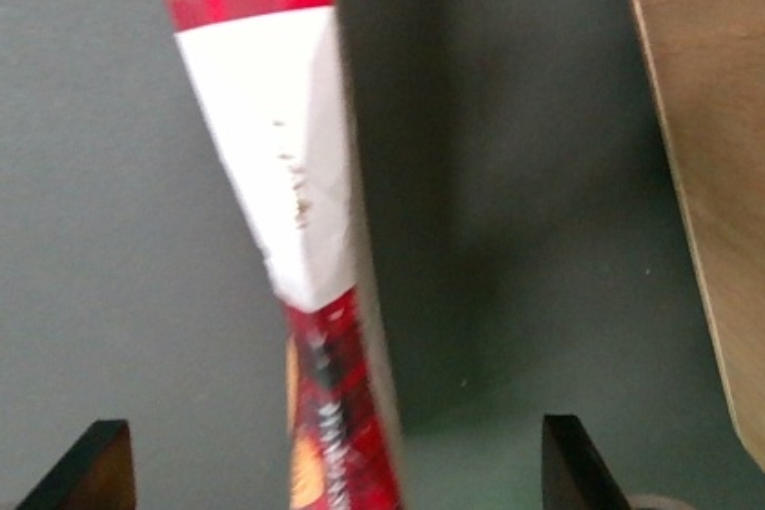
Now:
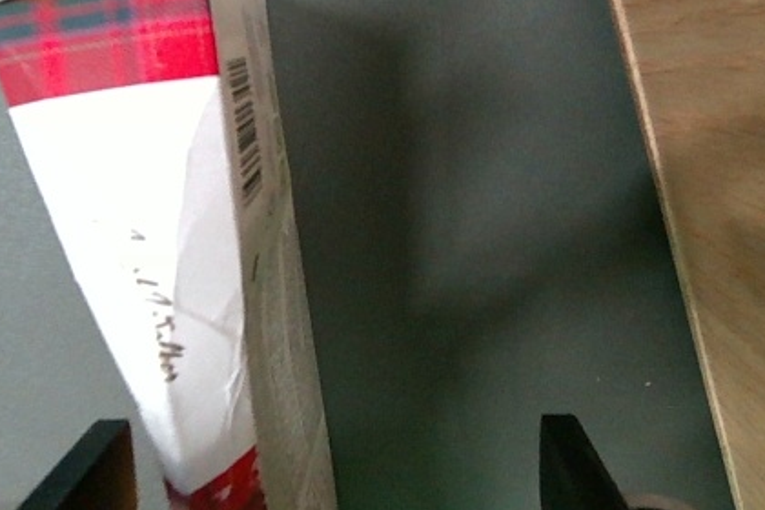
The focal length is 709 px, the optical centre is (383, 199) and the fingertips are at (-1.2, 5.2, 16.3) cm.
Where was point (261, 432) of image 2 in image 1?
[358, 276]
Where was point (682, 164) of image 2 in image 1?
[685, 117]
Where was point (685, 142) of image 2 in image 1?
[689, 94]
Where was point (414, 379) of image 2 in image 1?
[450, 280]
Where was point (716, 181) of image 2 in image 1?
[717, 135]
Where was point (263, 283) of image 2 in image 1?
[352, 170]
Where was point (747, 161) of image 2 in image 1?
[746, 115]
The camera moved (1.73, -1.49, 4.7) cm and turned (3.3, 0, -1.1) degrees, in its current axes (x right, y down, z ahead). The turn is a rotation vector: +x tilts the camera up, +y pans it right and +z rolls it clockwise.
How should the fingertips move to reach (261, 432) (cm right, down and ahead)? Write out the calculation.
Match in image 1: (358, 276)
Lens distortion: small
With the camera's turn undone = (358, 276) rotated by (-3.3, 0, 1.1) degrees = (356, 317)
Shift in y = 317 - 432 = -115 px
Pixels from centre = 317 - 199 = 118 px
Depth = (focal length · move down - pixels from centre · move ahead) / shift = (709 · (-1.49) - 118 · 4.7) / (-115) = (-1056.41 - 554.6) / (-115) = -1611.01 / (-115) = 14.0 cm
Right of the camera = (x - centre x) · depth / focal length = (261 - 383) · 14.0 / 709 = -2.4 cm
Down from the camera = (y - centre y) · depth / focal length = (432 - 199) · 14.0 / 709 = 4.6 cm
From the fingertips = (right, down, depth) - fingertips = (-2.4, 4.6, 14.0) - (-1.2, 5.2, 16.3) = (-1.2, -0.6, -2.3) cm
Would closing now pinch that exact spot? yes
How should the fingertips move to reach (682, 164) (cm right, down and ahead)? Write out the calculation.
Match in image 1: (685, 117)
Lens distortion: small
With the camera's turn undone = (685, 117) rotated by (-3.3, 0, 1.1) degrees = (685, 164)
Shift in x = 685 - 682 = 3 px, too small to triangulate
Depth ≈ 19.4 cm
Right of the camera = (x - centre x) · depth / focal length = (682 - 383) · 19.4 / 709 = 8.2 cm
Down from the camera = (y - centre y) · depth / focal length = (164 - 199) · 19.4 / 709 = -1.0 cm
From the fingertips = (right, down, depth) - fingertips = (8.2, -1.0, 19.4) - (-1.2, 5.2, 16.3) = (9.4, -6.2, 3.1) cm
Would closing now pinch that exact spot? no
